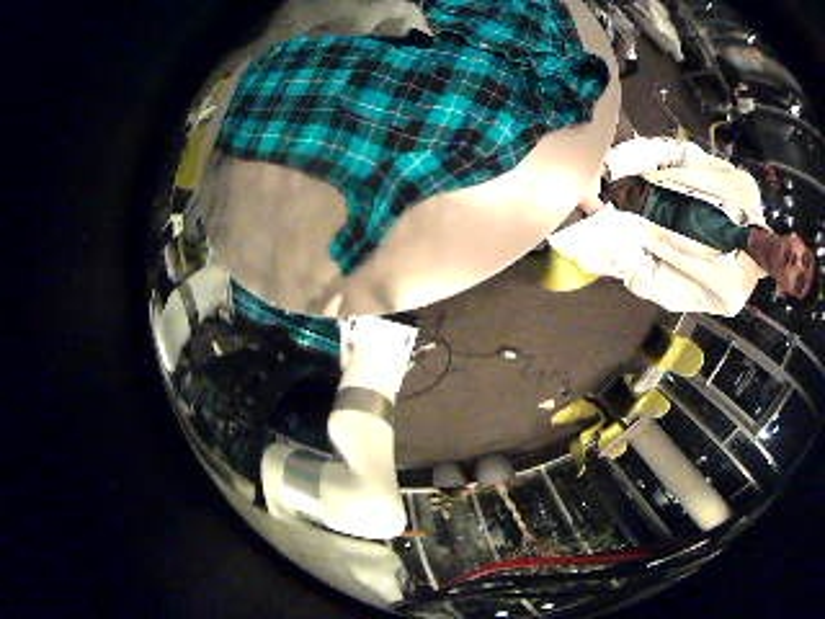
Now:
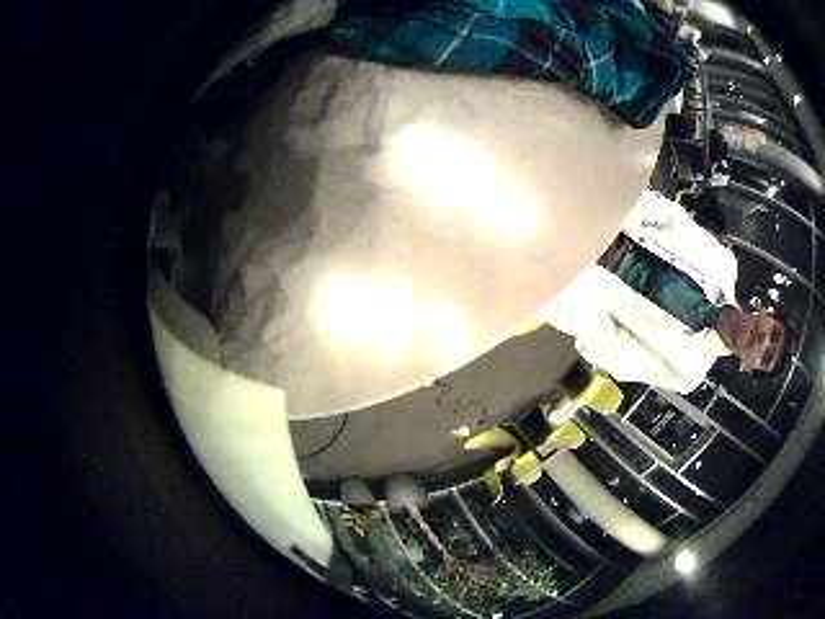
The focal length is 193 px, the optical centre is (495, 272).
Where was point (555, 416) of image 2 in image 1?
[640, 385]
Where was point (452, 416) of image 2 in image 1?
[537, 389]
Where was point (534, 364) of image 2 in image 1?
[611, 330]
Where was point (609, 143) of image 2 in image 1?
[566, 136]
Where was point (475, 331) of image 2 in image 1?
[522, 242]
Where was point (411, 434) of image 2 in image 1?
[501, 409]
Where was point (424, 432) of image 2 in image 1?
[513, 405]
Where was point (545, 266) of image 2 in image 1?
[547, 208]
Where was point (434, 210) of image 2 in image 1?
[494, 195]
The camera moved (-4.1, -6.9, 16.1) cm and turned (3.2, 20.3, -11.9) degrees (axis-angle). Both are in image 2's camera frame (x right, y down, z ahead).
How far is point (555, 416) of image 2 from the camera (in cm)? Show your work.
In image 1: (640, 385)
Lens distortion: too large to triangulate
Estimated depth ≈ 259.5 cm
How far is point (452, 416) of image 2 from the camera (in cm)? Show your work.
In image 1: (537, 389)
Lens distortion: too large to triangulate
Estimated depth ≈ 144.6 cm
